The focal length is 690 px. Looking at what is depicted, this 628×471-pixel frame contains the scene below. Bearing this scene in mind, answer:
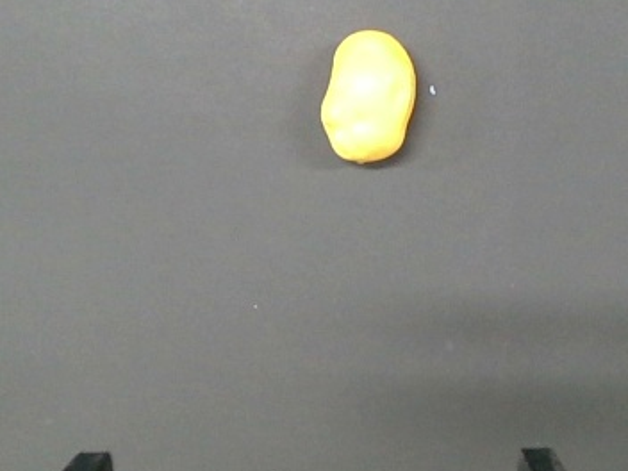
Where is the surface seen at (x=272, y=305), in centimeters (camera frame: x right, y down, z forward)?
(-3.3, 5.7, 56.8)

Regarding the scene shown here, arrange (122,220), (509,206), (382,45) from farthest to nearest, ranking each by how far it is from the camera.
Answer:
1. (122,220)
2. (509,206)
3. (382,45)

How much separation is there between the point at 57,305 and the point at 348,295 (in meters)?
0.242

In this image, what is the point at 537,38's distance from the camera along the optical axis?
20.00 inches

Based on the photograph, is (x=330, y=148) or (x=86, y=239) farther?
(x=86, y=239)

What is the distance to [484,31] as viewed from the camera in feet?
1.679

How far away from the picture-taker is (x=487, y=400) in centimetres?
56.1

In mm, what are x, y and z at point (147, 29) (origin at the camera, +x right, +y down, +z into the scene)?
(-128, -159, 540)

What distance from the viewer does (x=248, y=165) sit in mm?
550

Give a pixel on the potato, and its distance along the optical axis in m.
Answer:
(366, 99), 0.482 m

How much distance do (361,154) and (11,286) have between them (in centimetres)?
31.5

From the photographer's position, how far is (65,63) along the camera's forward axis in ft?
1.812

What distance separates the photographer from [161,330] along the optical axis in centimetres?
58.2

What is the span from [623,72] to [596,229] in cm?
12.1

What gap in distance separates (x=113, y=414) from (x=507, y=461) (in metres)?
0.336

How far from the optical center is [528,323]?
21.50 inches

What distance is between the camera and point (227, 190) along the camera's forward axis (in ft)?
1.822

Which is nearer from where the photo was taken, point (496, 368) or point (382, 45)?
point (382, 45)
